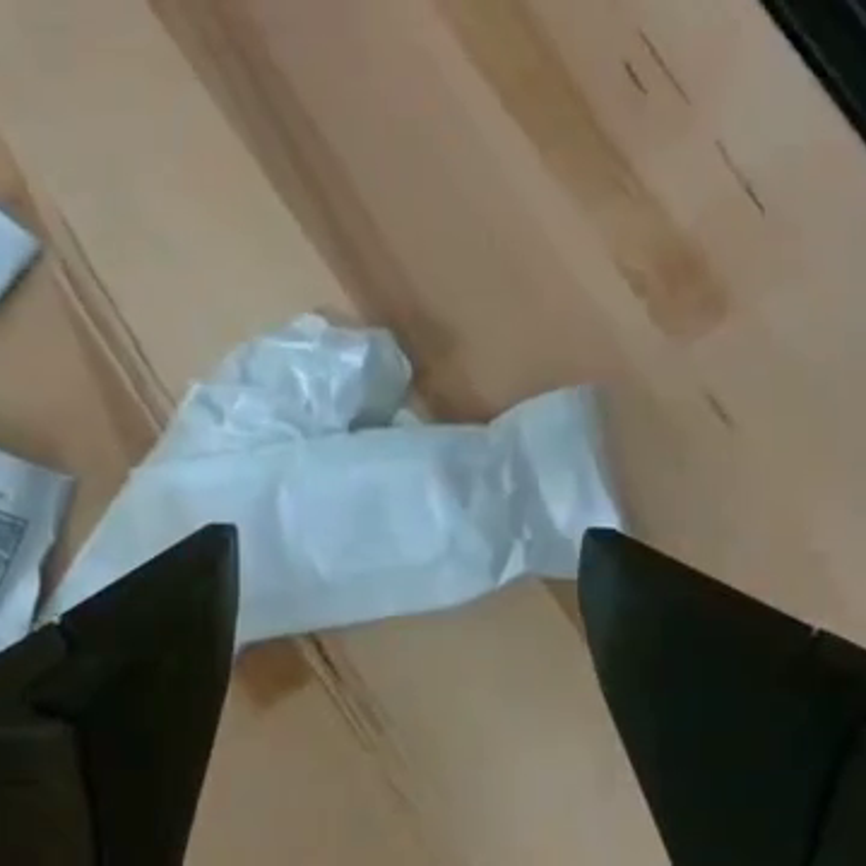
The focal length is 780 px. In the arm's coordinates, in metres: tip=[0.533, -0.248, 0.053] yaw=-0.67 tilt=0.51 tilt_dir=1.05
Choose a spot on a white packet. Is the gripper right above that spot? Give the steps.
White packet: pixel (371, 511)
Spot straight below the gripper: (424, 574)
Error right in the image ~ -0.009 m
Error up in the image ~ 0.010 m
Image right, in the arm's axes = (cos(yaw), sin(yaw)) = (cos(-0.67), sin(-0.67)) = (0.784, -0.621)
Image up, in the arm's axes = (-sin(yaw), cos(yaw)) = (0.621, 0.784)
Move = error right * image right + error up * image up = -0.009 * (0.784, -0.621) + 0.010 * (0.621, 0.784) = (-0.001, 0.013) m
Target = tip + move = (0.533, -0.248) + (-0.001, 0.013) = (0.532, -0.235) m
Length of the move = sqrt((-0.001)**2 + 0.013**2) = 0.013 m
Lined up (within 0.02 m)? 0.013 < 0.02, so yes
